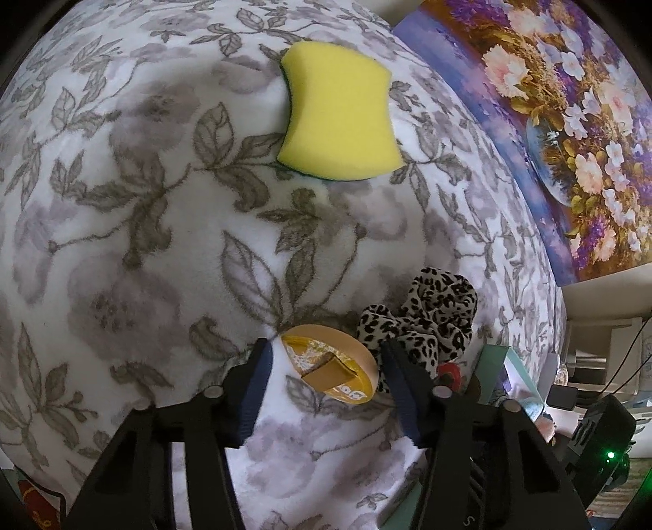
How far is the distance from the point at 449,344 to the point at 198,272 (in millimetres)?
142

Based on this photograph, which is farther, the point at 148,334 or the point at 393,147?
the point at 393,147

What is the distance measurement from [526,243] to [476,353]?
222mm

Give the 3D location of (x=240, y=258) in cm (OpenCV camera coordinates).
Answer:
(-4.5, -1.2, 12.8)

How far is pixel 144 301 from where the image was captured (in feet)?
0.342

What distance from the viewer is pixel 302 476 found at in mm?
130

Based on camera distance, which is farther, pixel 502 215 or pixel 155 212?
pixel 502 215

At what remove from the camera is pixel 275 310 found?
0.134 meters

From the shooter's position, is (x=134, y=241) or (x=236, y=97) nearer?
(x=134, y=241)

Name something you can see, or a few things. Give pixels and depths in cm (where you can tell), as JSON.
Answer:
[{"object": "floral blanket", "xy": [123, 245], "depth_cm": 10.0}, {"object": "green light", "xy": [611, 455]}]

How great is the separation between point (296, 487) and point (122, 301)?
15.9cm

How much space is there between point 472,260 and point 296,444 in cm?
21.9

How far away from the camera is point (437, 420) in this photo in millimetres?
67

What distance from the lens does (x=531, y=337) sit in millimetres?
289

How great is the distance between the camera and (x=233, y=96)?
5.03 inches

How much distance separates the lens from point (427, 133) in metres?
0.188

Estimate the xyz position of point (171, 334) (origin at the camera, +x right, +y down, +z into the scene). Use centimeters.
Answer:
(-7.9, 2.8, 10.9)

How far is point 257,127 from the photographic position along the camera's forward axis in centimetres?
13.5
